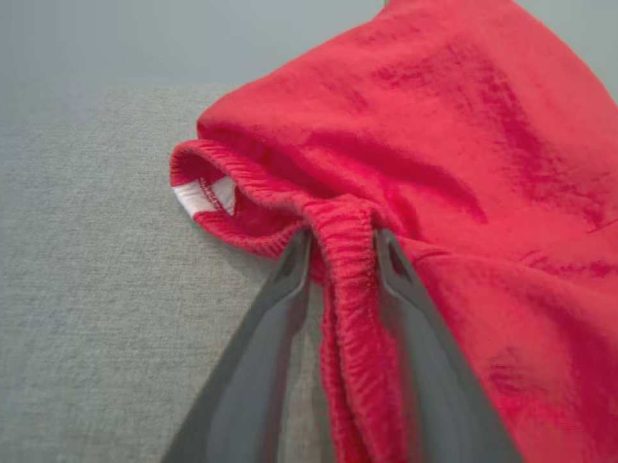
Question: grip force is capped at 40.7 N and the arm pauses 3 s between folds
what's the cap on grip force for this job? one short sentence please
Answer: the grip force is capped at 40.7 N.

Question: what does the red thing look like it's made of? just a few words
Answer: soft knit fabric

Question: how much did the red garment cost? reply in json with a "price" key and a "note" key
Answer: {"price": null, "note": "can't tell the price from a photo"}

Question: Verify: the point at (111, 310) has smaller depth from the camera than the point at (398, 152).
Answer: No

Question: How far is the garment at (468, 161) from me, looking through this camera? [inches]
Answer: 4.4 inches, roughly.

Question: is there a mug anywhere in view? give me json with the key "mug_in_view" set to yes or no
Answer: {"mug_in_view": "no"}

